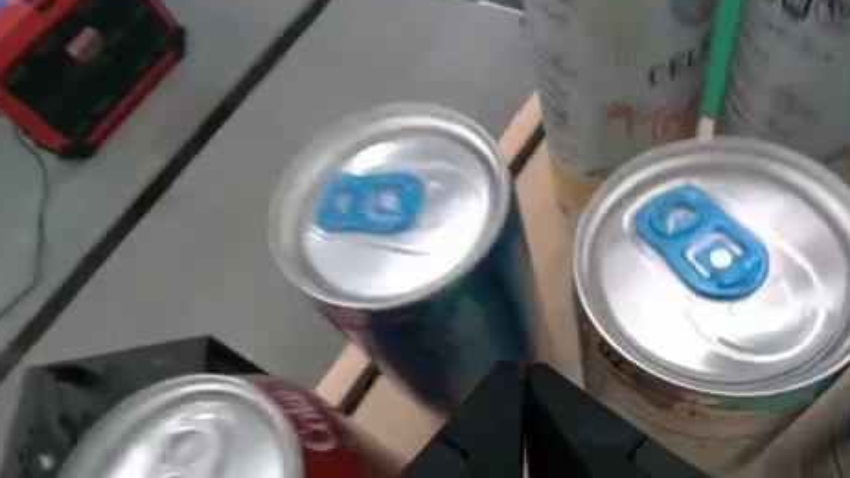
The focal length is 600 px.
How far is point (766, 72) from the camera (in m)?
0.153
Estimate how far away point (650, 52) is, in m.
0.157
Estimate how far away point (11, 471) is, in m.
0.631
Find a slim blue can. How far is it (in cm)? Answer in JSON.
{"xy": [396, 234], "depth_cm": 12.1}
